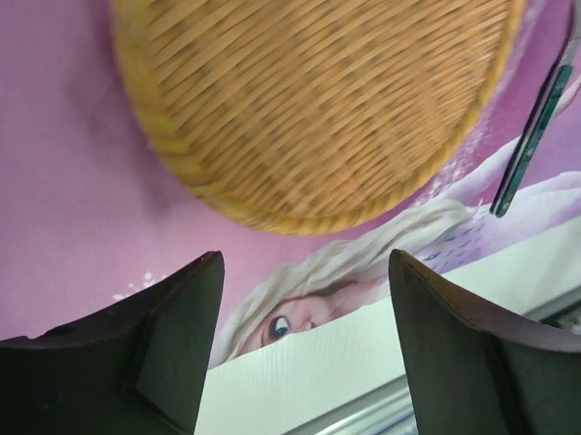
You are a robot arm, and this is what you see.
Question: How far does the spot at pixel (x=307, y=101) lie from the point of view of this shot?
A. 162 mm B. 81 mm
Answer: A.

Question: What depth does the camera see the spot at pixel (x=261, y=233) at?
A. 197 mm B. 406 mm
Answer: A.

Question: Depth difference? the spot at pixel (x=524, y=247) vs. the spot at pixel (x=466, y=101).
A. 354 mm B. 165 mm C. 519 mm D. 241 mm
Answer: B.

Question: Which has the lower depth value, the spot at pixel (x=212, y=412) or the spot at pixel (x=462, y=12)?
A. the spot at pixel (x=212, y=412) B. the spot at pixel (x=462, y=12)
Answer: B.

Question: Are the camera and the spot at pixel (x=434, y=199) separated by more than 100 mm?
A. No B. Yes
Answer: B.

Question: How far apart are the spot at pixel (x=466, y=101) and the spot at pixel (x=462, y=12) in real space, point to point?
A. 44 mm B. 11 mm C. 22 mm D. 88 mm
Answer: A.

